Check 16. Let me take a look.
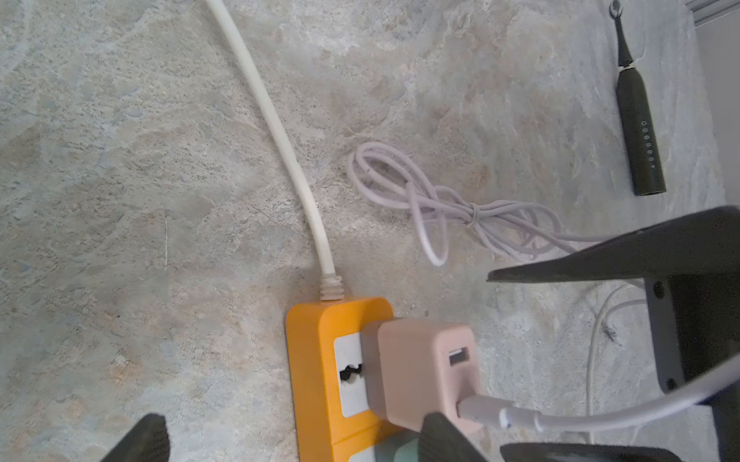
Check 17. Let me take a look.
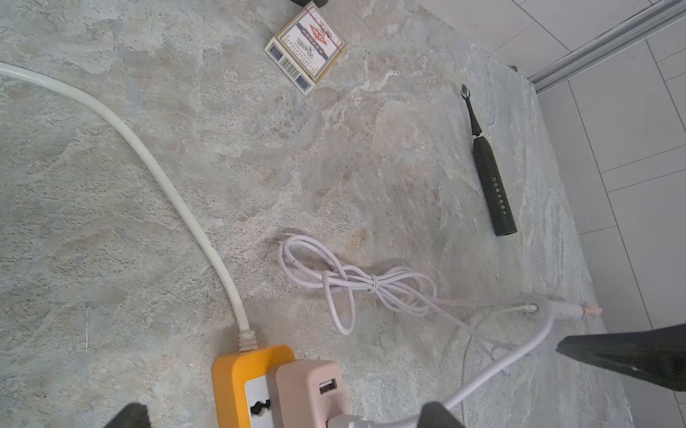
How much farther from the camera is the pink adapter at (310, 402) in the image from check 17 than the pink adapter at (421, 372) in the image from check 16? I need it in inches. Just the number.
1.2

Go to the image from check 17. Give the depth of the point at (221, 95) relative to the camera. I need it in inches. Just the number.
11.5

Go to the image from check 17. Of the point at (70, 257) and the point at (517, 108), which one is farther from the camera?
point at (517, 108)

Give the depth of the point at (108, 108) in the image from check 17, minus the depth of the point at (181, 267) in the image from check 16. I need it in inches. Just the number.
1.9

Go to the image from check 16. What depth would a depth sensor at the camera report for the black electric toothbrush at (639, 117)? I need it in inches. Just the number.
18.4

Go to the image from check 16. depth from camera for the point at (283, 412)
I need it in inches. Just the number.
7.4

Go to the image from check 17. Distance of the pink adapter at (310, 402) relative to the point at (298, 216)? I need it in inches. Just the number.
5.7

